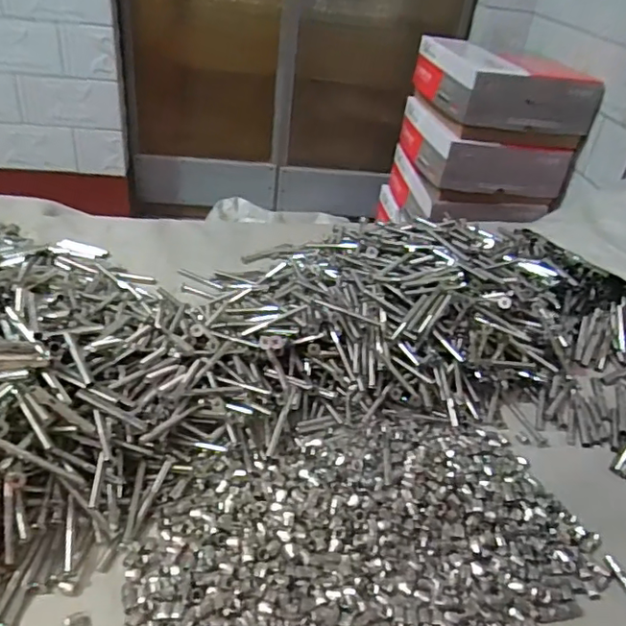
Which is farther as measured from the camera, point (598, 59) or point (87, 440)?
point (598, 59)

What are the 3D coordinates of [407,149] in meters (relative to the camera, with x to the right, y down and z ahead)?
(0.240, -0.416, 1.449)

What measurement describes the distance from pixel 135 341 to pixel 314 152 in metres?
1.252

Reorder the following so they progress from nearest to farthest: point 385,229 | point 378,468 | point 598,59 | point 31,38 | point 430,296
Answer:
point 378,468 < point 430,296 < point 385,229 < point 598,59 < point 31,38

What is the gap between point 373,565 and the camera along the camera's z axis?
1.487 feet

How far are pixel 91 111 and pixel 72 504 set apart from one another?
4.276 feet

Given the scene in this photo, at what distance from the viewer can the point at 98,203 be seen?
1.560m

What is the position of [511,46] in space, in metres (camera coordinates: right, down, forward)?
(0.539, -0.725, 1.551)

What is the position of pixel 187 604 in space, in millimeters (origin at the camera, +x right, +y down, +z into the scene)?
(-90, 209, 409)

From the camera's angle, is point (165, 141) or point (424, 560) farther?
point (165, 141)

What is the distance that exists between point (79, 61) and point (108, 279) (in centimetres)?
96.9

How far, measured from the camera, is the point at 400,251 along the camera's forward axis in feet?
2.272

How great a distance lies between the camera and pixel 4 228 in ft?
2.665

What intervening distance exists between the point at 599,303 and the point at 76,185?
4.476 feet

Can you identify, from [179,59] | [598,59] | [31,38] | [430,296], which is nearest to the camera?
[430,296]

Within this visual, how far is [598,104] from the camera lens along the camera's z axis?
1.192 meters

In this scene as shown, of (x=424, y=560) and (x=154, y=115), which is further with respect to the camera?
(x=154, y=115)

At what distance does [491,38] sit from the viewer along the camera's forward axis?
156.6 centimetres

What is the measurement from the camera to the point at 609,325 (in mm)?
718

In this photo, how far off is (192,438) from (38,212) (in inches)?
21.04

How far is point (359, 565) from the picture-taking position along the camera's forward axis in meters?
0.451

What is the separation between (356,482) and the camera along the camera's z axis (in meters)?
0.504

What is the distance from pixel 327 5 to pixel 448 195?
63.9 cm
